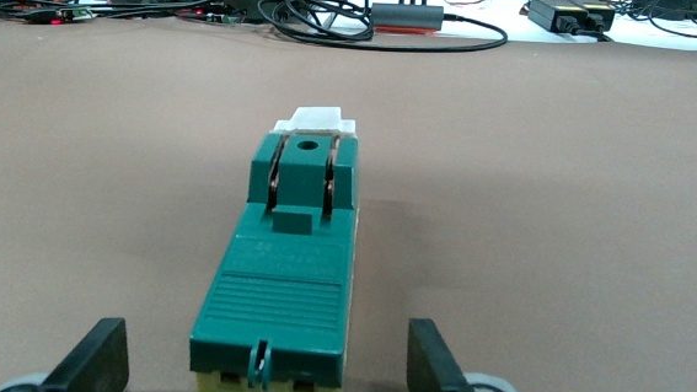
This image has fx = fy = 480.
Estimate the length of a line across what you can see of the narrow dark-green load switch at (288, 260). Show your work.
Physical size ≈ 4.2 cm
Endpoints: (225, 255), (352, 265)
Size in pixels = √((352 − 225)² + (265 − 255)²) = 127 px
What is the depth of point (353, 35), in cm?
54.7
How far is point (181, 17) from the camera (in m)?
0.65
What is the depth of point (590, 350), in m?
0.17
